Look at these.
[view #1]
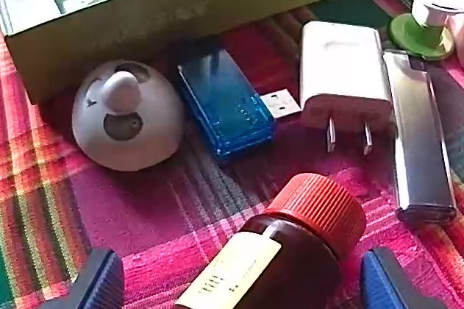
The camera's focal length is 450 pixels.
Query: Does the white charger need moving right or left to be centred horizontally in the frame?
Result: left
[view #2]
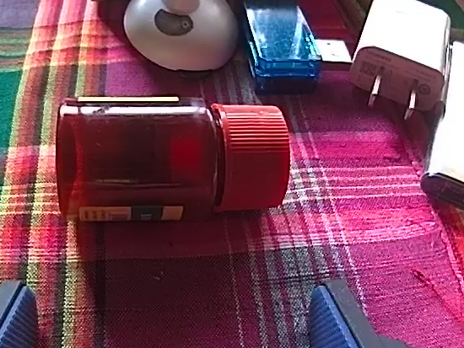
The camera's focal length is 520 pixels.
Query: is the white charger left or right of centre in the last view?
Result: right
